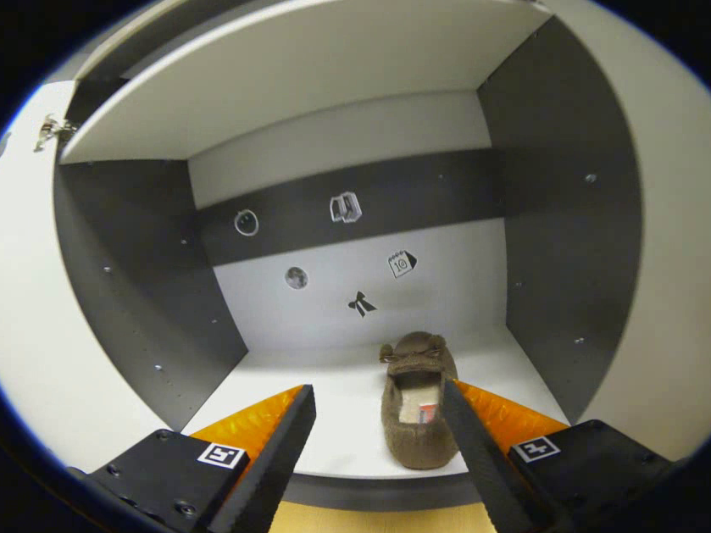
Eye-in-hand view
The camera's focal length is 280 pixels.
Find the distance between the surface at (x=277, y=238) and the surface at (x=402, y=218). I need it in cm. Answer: 20.2 cm.
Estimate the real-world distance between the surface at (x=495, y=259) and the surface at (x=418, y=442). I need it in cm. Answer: 32.7 cm.
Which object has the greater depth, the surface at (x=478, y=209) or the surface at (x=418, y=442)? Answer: The surface at (x=478, y=209).
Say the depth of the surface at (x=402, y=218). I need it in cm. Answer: 39.6 cm.
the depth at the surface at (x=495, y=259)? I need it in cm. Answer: 38.9 cm.
